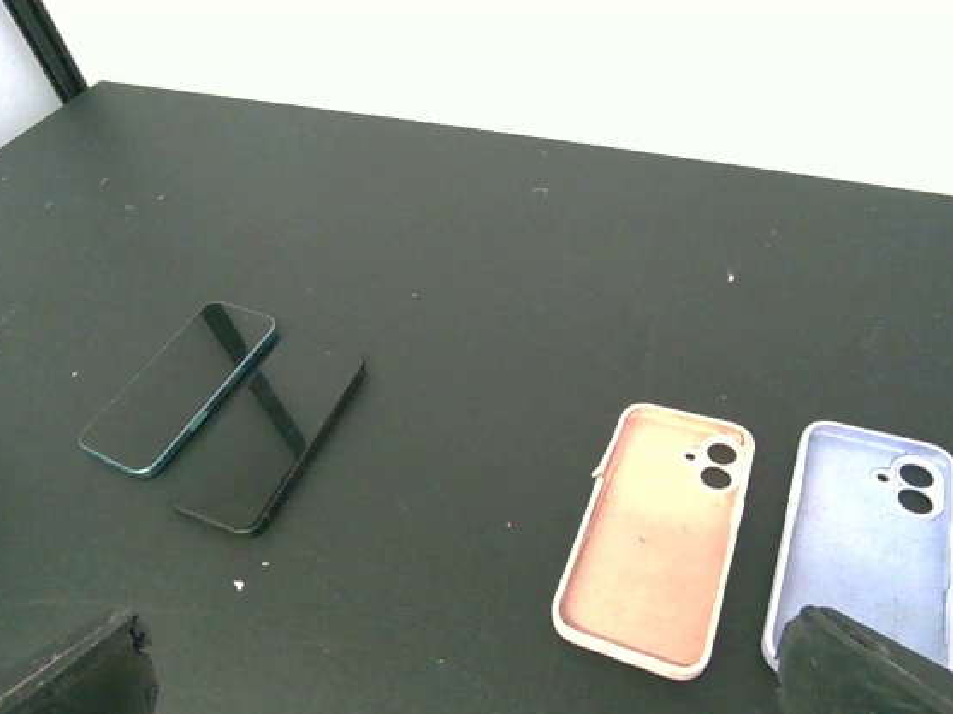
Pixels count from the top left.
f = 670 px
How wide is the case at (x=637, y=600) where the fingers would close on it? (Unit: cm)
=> About 7.8 centimetres.
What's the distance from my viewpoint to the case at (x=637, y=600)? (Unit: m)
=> About 0.335 metres.
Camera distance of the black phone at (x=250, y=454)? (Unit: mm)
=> About 420 millimetres.
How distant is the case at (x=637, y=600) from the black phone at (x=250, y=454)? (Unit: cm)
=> About 24.4 centimetres.
